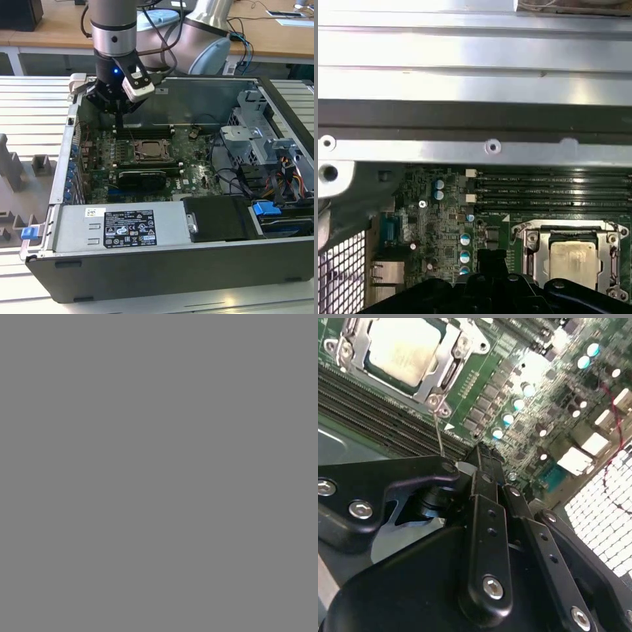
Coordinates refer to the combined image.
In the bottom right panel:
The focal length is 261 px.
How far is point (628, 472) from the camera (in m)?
0.168
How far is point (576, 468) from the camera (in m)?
0.199
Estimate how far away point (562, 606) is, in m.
0.065
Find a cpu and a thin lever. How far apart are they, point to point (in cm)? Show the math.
Cpu: pixel (402, 347), depth ≈ 17.7 cm
Thin lever: pixel (440, 442), depth ≈ 21.7 cm
Offset across the image ≈ 6.4 cm
Depth offset = 21.7 − 17.7 = 4.0 cm
Straight-line distance = √(offset across the image² + depth offset²) = √(6.4² + 4.0²) = 7.5 cm
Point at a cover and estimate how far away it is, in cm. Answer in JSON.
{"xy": [444, 367], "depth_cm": 18.5}
